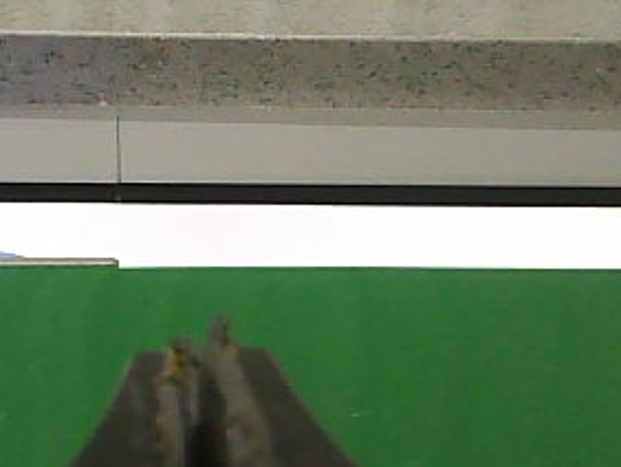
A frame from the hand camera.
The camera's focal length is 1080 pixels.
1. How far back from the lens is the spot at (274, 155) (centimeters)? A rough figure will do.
The spot at (274, 155) sits about 55 centimeters away.
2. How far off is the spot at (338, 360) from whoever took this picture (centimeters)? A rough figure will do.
The depth is 33 centimeters.
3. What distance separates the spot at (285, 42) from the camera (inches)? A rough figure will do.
That's 20 inches.
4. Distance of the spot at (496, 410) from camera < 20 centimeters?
No.
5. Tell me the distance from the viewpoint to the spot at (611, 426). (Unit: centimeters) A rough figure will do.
About 31 centimeters from the camera.
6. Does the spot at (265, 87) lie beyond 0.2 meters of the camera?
Yes.
